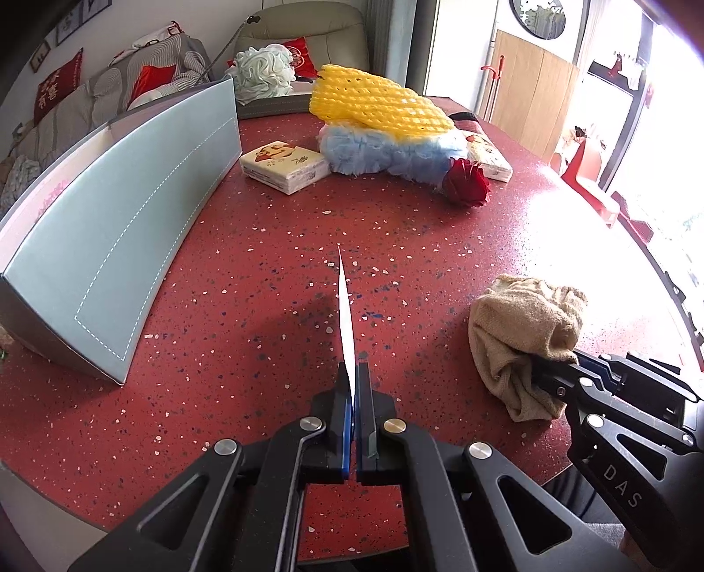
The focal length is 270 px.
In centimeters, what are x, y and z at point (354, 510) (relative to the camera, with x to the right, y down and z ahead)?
(0.1, 9.3, 8.5)

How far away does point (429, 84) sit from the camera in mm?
993

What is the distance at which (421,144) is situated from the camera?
0.208 meters

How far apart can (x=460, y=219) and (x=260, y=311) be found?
6.70 inches

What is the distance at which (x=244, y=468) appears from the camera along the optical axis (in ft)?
0.194

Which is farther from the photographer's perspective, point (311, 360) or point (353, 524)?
point (311, 360)

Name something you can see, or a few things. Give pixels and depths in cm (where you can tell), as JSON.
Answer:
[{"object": "red speckled tabletop", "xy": [273, 247], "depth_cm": 17.9}, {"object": "thin white paper sheet", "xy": [345, 317], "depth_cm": 11.5}, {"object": "long pale-blue stitched storage box", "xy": [118, 247]}]

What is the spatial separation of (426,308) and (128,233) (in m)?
0.180

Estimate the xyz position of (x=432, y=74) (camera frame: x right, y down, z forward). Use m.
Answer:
(0.370, -1.001, 0.947)

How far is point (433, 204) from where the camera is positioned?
221 mm

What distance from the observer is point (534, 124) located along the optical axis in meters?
1.208

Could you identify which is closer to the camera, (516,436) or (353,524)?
(353,524)

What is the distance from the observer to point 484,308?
12.3 centimetres

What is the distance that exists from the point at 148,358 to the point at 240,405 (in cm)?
6.8

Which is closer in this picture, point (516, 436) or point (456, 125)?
point (516, 436)

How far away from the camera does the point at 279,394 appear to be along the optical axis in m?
0.117

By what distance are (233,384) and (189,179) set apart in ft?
0.528

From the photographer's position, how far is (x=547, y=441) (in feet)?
0.328
